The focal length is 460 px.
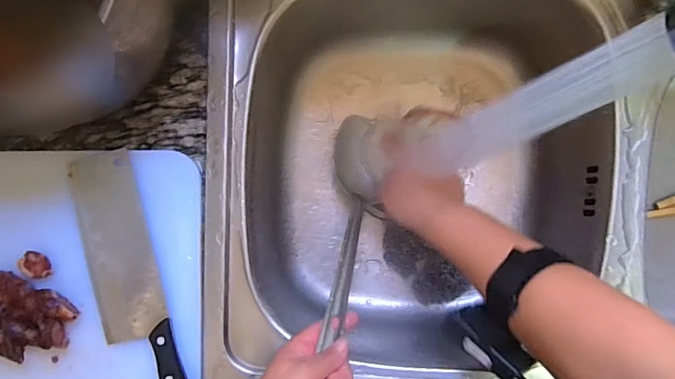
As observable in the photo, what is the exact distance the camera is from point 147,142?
1.399 feet

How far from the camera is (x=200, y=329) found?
1.360ft

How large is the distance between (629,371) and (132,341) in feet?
1.252

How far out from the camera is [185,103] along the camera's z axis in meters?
0.425

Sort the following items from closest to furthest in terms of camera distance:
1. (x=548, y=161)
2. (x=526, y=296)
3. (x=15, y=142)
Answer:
1. (x=526, y=296)
2. (x=15, y=142)
3. (x=548, y=161)

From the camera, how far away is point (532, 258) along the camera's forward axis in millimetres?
341

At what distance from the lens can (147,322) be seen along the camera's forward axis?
1.322ft

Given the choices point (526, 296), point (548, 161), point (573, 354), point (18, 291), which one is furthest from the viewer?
point (548, 161)

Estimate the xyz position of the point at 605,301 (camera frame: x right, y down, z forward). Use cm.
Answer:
(16.7, 7.2, 30.5)

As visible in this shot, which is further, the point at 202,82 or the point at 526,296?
the point at 202,82

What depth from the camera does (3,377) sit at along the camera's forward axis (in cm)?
40.9

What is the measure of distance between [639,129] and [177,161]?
0.400 metres

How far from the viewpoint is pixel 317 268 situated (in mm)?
554

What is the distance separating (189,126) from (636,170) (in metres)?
0.389

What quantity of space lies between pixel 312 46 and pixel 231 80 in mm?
157

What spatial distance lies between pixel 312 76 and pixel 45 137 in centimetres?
29.5

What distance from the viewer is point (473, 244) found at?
0.375 metres

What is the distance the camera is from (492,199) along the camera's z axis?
563 mm

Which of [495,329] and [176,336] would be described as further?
[176,336]

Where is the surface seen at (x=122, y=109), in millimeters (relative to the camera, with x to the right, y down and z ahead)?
(-204, -75, 424)

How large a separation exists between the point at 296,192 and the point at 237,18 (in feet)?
0.692

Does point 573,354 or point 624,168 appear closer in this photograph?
point 573,354

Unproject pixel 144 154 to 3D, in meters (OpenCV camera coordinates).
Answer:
(-0.181, -0.033, 0.419)
